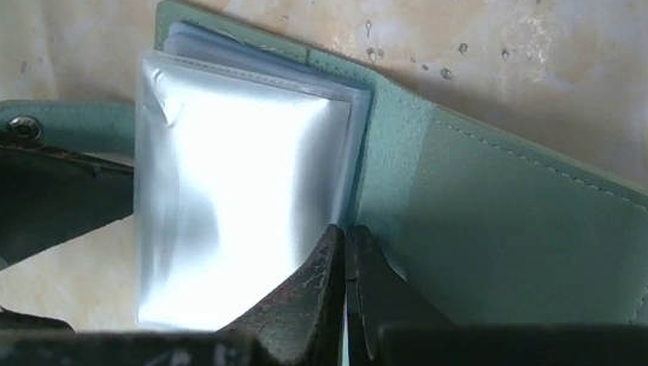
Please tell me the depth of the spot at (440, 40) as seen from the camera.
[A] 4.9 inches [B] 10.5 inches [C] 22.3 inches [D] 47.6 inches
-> [A] 4.9 inches
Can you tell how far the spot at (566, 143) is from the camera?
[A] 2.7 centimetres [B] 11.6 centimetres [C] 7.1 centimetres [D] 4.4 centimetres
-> [B] 11.6 centimetres
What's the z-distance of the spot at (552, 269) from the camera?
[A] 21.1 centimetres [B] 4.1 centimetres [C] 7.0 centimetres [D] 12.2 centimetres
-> [D] 12.2 centimetres
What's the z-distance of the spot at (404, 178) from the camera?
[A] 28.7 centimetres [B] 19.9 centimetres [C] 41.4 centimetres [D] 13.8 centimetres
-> [D] 13.8 centimetres
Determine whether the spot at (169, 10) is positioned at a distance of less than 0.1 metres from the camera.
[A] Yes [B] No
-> [B] No
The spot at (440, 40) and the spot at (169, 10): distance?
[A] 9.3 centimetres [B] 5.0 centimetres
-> [A] 9.3 centimetres
